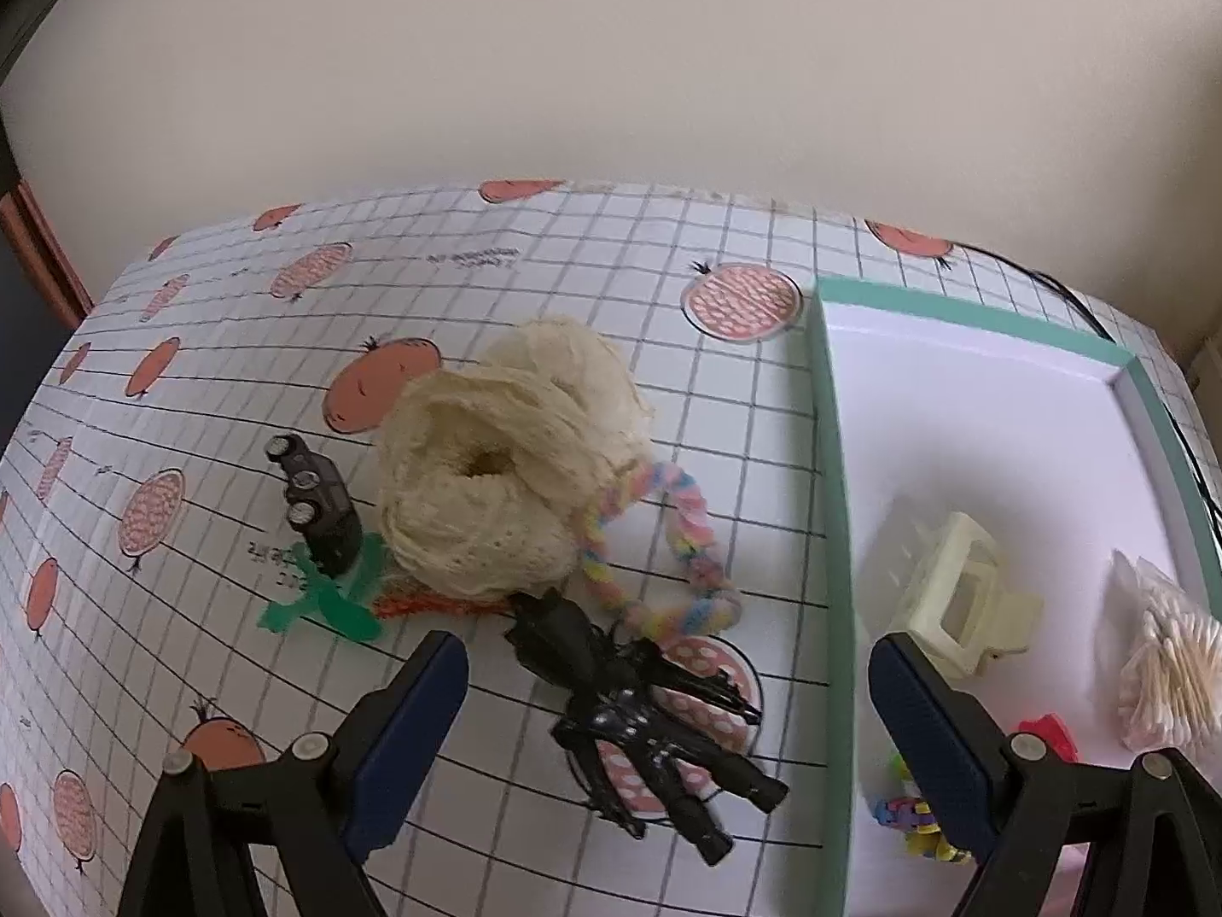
(1) how wide would u say the scrunchie at [717, 609] is
Solution: 47 mm
